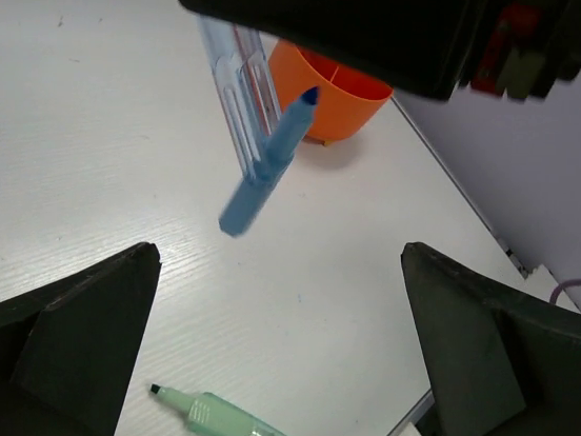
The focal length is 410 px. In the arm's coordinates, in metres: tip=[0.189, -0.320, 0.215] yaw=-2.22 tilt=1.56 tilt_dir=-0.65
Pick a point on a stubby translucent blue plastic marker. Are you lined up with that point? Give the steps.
Stubby translucent blue plastic marker: at (267, 136)
Where the gripper would land, going straight down: (279, 249)
Offset right in the image ≈ -0.018 m
Offset up in the image ≈ 0.027 m
Image right, in the arm's axes = (cos(yaw), sin(yaw)) = (cos(-2.22), sin(-2.22)) = (-0.605, -0.797)
Image up, in the arm's axes = (-sin(yaw), cos(yaw)) = (0.797, -0.605)
Move = offset right * image right + offset up * image up = -0.018 * (-0.605, -0.797) + 0.027 * (0.797, -0.605) = (0.032, -0.002) m
Goal = tip + move = (0.189, -0.320) + (0.032, -0.002) = (0.221, -0.322) m
Distance to move = sqrt(0.032^2 + (-0.002)^2) = 0.032 m
Lined up (within 0.02 m)? 0.032 >= 0.02, so no
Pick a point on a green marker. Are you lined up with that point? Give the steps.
Green marker: at (212, 417)
Where the gripper would land, going straight down: (279, 249)
Offset right in the image ≈ 0.047 m (as if seen from straight overhead; perspective puts the point's pixel left of the landing spot)
Offset up in the image ≈ -0.016 m
Image right, in the arm's axes = (cos(yaw), sin(yaw)) = (cos(-2.22), sin(-2.22)) = (-0.605, -0.797)
Image up, in the arm's axes = (-sin(yaw), cos(yaw)) = (0.797, -0.605)
Move = offset right * image right + offset up * image up = 0.047 * (-0.605, -0.797) + (-0.016) * (0.797, -0.605) = (-0.041, -0.028) m
Goal = tip + move = (0.189, -0.320) + (-0.041, -0.028) = (0.148, -0.348) m
Distance to move = sqrt((-0.041)^2 + (-0.028)^2) = 0.050 m
Lined up (within 0.02 m)? 0.050 >= 0.02, so no
